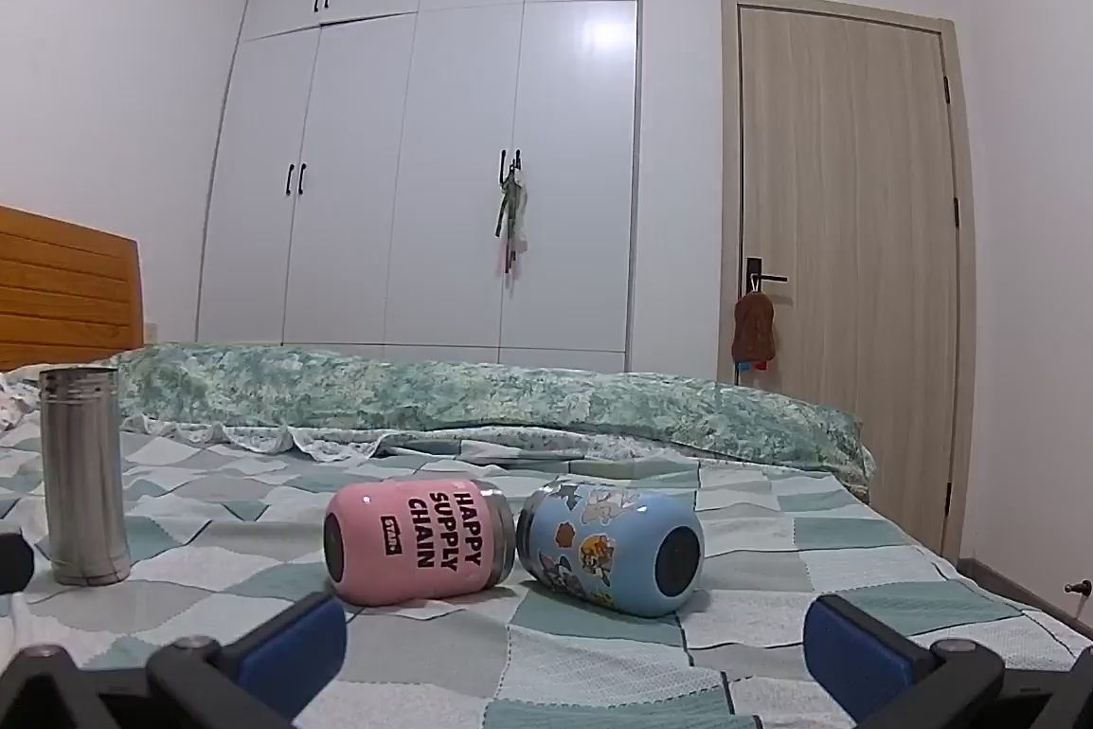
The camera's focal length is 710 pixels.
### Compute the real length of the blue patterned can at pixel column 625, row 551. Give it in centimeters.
12.8

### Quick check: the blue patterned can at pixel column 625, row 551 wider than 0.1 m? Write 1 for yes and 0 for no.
0

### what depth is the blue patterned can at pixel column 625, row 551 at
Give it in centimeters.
42.1

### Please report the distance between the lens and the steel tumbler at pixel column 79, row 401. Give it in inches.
14.9

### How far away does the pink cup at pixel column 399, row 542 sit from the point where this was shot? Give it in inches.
16.5

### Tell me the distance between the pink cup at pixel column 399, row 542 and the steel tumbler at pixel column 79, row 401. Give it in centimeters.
23.9

